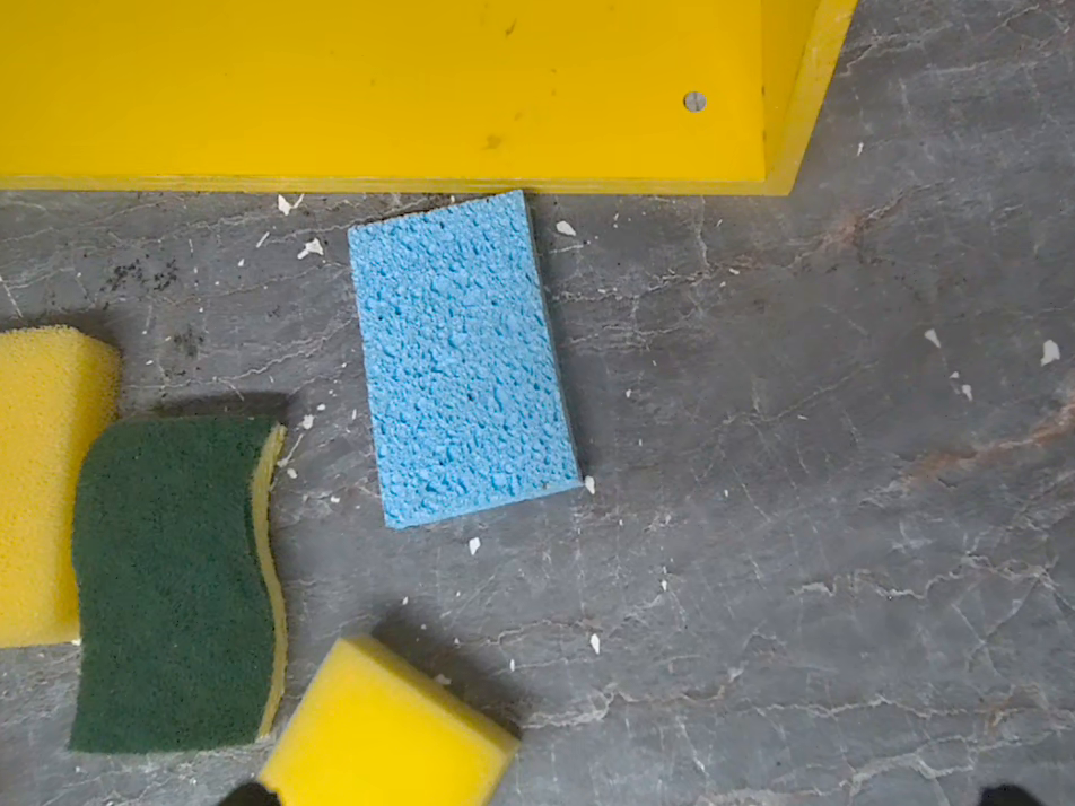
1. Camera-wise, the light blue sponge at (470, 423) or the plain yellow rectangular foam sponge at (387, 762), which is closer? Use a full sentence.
Between the light blue sponge at (470, 423) and the plain yellow rectangular foam sponge at (387, 762), the lens is nearest to the plain yellow rectangular foam sponge.
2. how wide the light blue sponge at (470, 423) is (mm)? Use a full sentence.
The light blue sponge at (470, 423) is roughly 74 mm across.
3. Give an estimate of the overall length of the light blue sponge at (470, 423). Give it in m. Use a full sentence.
The length of the light blue sponge at (470, 423) is about 0.119 m.
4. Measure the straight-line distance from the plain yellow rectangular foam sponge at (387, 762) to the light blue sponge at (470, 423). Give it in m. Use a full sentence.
From the plain yellow rectangular foam sponge at (387, 762) to the light blue sponge at (470, 423) it is 0.114 m.
